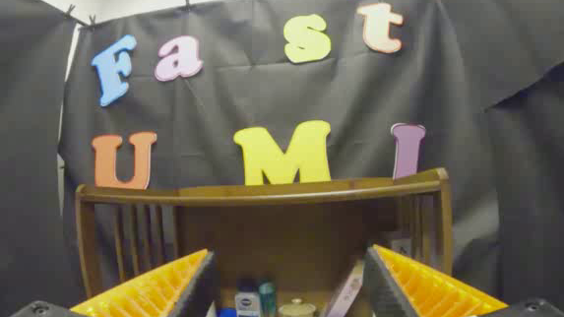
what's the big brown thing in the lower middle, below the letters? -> It's a wooden rack or shelf with slatted sides.
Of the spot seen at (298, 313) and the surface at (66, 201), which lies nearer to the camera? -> The spot seen at (298, 313)
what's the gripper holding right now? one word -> Nothing
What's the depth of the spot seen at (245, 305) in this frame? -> 0.75 metres
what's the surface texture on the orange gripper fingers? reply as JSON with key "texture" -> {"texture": "ridged"}
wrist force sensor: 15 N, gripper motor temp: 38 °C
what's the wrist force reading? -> The wrist force sensor reads 15 N.
